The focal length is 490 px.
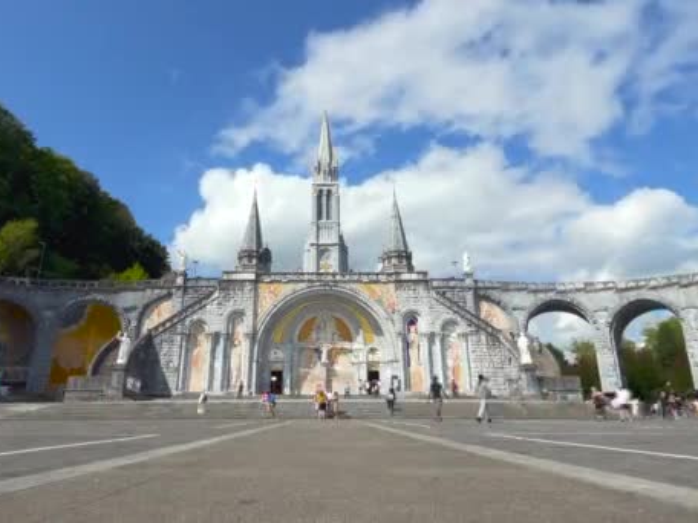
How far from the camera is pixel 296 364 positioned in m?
29.7

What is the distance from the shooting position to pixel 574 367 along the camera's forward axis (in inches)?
2218

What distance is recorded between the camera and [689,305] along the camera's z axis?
2935 cm

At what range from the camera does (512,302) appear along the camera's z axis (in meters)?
32.6

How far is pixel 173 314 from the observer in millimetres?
28562

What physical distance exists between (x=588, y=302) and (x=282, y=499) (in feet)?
110

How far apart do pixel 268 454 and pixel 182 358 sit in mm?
24289

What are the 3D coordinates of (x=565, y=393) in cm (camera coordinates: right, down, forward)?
(996, 611, 2306)

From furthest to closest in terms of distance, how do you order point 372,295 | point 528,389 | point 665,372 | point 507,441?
point 665,372
point 372,295
point 528,389
point 507,441

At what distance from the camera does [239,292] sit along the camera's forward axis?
28993 mm

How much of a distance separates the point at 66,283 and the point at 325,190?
2835cm

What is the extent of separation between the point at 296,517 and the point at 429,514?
548 mm

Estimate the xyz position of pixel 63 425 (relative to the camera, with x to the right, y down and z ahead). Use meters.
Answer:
(-6.48, 3.74, 10.95)

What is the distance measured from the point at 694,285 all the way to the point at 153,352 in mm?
31319

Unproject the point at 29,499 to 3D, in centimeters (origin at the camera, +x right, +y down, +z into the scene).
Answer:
(-150, 112, 226)

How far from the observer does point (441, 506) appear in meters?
2.20

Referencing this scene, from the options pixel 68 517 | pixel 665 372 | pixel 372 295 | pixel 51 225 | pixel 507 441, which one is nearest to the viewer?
pixel 68 517

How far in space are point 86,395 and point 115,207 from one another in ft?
87.0

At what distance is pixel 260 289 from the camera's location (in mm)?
29488

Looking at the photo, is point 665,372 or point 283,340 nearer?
point 283,340

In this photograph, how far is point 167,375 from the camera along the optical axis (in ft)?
88.9

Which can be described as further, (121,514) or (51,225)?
(51,225)

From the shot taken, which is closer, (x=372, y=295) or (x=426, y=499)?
(x=426, y=499)
